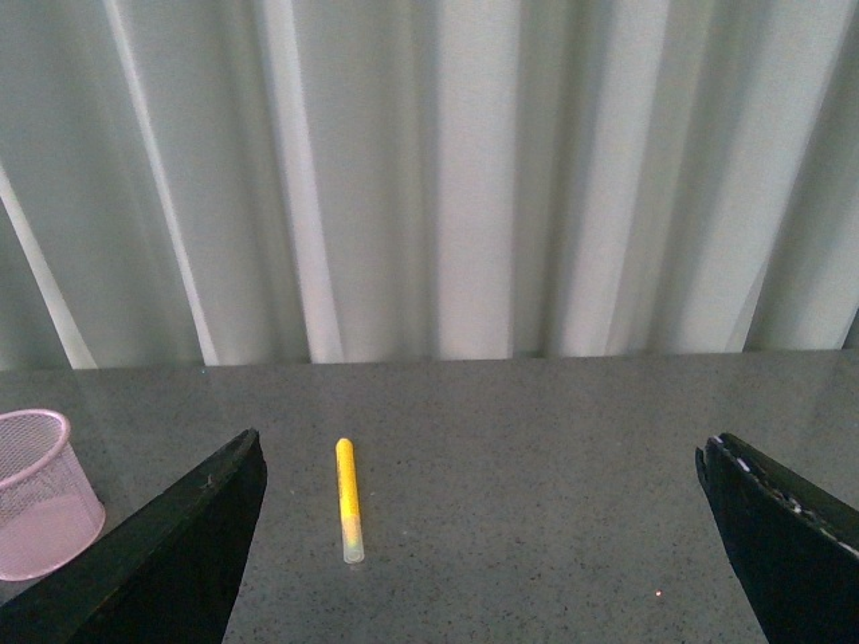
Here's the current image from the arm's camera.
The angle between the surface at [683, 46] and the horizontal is 86°.
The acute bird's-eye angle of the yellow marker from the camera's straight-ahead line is 11°.
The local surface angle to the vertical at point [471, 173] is 4°.
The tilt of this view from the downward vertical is 63°.
